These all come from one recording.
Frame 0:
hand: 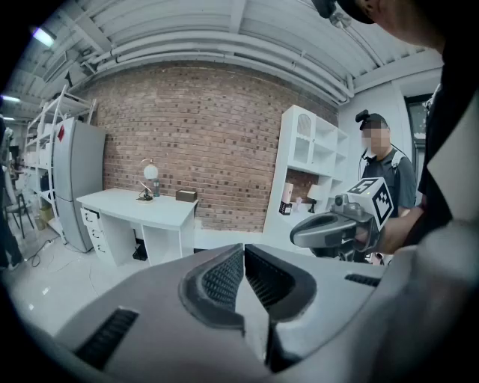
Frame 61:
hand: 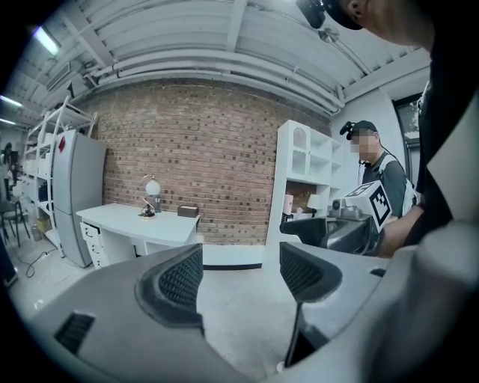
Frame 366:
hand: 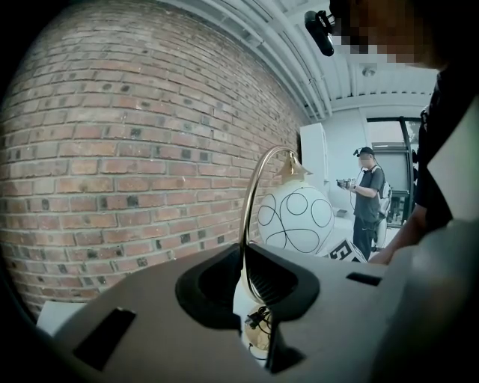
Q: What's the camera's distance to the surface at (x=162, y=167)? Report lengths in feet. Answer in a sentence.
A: Relative to the camera, the surface at (x=162, y=167) sits at a depth of 1.2 feet.
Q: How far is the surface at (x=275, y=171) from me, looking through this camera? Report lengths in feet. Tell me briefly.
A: The surface at (x=275, y=171) sits 2.9 feet from the camera.
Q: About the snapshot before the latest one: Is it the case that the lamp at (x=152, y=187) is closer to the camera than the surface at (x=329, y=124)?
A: yes
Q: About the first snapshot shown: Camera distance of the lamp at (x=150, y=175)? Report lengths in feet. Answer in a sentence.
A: The lamp at (x=150, y=175) lies at roughly 2.7 feet from the camera.
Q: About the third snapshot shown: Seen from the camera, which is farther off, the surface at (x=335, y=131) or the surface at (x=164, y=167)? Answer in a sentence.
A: Comparing how far the surface at (x=335, y=131) and the surface at (x=164, y=167) are from the camera, the farther is the surface at (x=335, y=131).
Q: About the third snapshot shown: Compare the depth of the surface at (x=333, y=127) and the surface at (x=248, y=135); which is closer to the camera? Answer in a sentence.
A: Between the surface at (x=248, y=135) and the surface at (x=333, y=127), the nearer to the camera turns out to be the surface at (x=248, y=135).
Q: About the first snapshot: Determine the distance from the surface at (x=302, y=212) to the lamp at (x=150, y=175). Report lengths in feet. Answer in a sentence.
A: The lamp at (x=150, y=175) lies at a distance from the surface at (x=302, y=212) of about 5.3 feet.
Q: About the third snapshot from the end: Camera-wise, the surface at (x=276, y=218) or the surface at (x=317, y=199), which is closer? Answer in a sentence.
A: Of the surface at (x=276, y=218) and the surface at (x=317, y=199), the one in front from the camera's view is the surface at (x=276, y=218).
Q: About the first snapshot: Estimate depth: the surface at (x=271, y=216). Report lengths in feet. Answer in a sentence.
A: From the lens, the surface at (x=271, y=216) is about 4.1 feet away.
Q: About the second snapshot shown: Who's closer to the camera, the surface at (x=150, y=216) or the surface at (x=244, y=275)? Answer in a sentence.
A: Of the surface at (x=150, y=216) and the surface at (x=244, y=275), the one in front from the camera's view is the surface at (x=150, y=216).
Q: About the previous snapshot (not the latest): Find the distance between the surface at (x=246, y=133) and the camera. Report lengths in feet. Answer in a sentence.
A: Measured from the camera, the surface at (x=246, y=133) is 4.2 feet away.
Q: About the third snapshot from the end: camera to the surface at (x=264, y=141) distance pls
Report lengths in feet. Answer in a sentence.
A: The surface at (x=264, y=141) has a depth from the camera of 4.1 feet.
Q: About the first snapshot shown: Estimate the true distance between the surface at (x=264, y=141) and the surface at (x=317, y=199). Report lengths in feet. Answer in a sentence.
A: The segment joining the surface at (x=264, y=141) and the surface at (x=317, y=199) has a length of 3.4 feet.
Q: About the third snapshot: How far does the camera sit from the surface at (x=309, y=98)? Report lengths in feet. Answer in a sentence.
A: The surface at (x=309, y=98) lies at roughly 4.6 feet from the camera.
